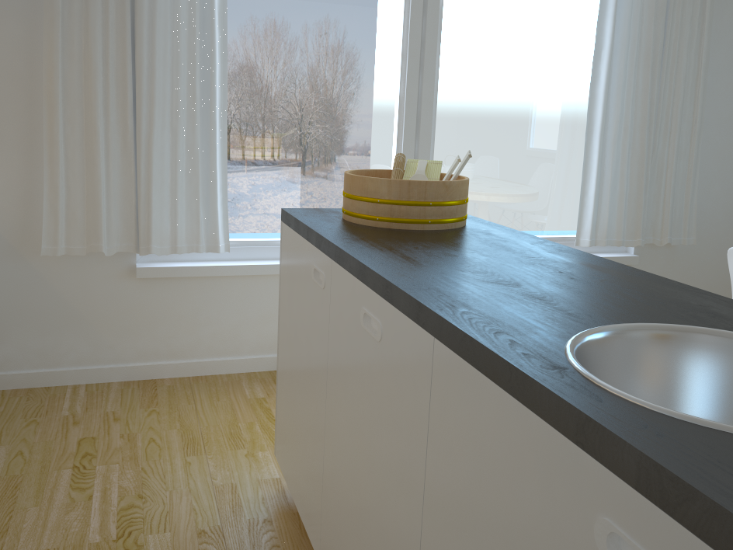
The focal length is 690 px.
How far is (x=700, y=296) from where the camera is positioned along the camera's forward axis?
4.27 feet

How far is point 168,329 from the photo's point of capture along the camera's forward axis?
3.21 meters

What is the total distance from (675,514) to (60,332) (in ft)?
9.60

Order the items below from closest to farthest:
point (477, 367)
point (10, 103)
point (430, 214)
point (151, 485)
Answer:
1. point (477, 367)
2. point (430, 214)
3. point (151, 485)
4. point (10, 103)

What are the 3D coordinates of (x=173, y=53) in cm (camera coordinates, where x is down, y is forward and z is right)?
(-94, 285, -82)

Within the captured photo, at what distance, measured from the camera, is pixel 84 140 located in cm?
284

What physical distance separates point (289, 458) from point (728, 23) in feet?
11.4

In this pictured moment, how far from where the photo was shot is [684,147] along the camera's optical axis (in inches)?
151

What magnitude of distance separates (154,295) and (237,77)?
1.08 m

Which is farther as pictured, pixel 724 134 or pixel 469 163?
pixel 724 134

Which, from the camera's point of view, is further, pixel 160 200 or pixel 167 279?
pixel 167 279

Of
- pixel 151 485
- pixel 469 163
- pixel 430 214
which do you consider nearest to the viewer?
pixel 430 214

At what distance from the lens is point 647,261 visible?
4027 millimetres

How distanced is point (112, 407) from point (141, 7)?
1.67 metres

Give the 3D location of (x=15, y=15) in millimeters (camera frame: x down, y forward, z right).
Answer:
(-1054, 2710, -1429)

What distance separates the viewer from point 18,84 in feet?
9.10

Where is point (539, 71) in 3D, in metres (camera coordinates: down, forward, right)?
(-1.09, 3.62, 0.92)

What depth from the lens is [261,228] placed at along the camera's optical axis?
334cm

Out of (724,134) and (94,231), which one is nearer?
(94,231)

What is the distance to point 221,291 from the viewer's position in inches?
128

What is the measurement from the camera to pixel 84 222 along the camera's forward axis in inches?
114

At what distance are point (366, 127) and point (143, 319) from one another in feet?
4.62

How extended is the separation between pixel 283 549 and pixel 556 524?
1.42m
